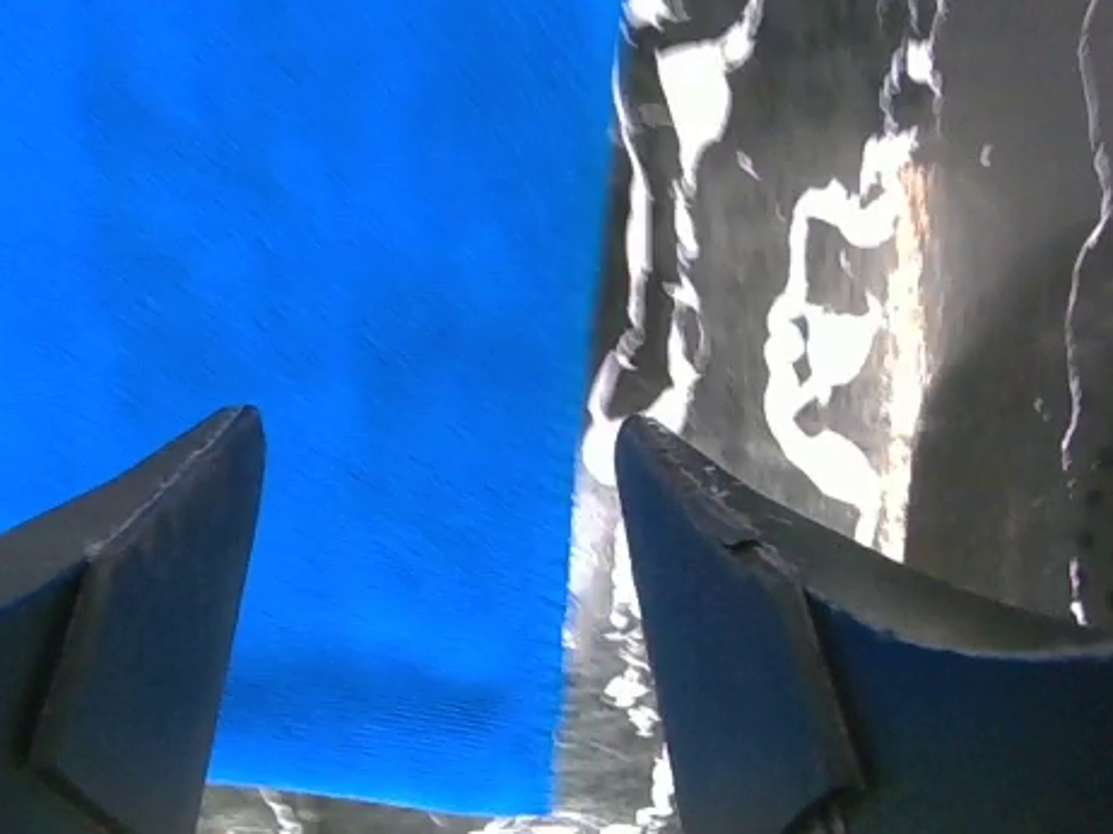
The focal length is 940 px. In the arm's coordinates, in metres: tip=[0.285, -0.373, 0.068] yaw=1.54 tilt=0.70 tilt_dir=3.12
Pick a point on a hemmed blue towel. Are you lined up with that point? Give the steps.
Hemmed blue towel: at (42, 189)
Spot straight below the gripper: (440, 388)
Gap right in the image ~ -0.079 m
Gap up in the image ~ 0.039 m
Image right, in the arm's axes = (cos(yaw), sin(yaw)) = (cos(1.54), sin(1.54)) = (0.031, 1.000)
Image up, in the arm's axes = (-sin(yaw), cos(yaw)) = (-1.000, 0.031)
Move = gap right * image right + gap up * image up = -0.079 * (0.031, 1.000) + 0.039 * (-1.000, 0.031) = (-0.041, -0.078) m
New position = tip + move = (0.285, -0.373) + (-0.041, -0.078) = (0.244, -0.451) m
Length of the move = sqrt((-0.041)**2 + (-0.078)**2) = 0.088 m
Lined up (within 0.02 m)? 0.088 >= 0.02, so no
